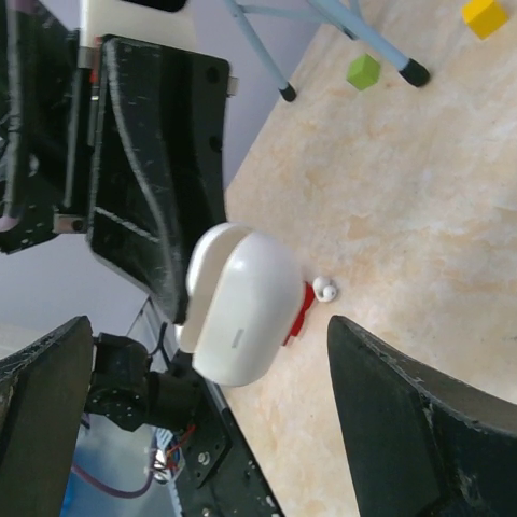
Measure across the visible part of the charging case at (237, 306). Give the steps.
Physical size ≈ 4.0 cm
Endpoints: (186, 284), (288, 329)
Size in the image = √((288 - 186)² + (329 - 284)²) = 111 px
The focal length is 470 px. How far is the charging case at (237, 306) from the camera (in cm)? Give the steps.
Distance from the camera = focal length × physical size / size in the image = 470 × 4.0 / 111 = 16.9 cm
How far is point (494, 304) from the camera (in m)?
0.318
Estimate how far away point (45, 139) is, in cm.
28.4
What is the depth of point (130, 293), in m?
0.842
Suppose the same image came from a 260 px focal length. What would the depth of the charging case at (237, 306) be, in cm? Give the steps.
Distance from the camera = focal length × physical size / size in the image = 260 × 4.0 / 111 = 9.4 cm
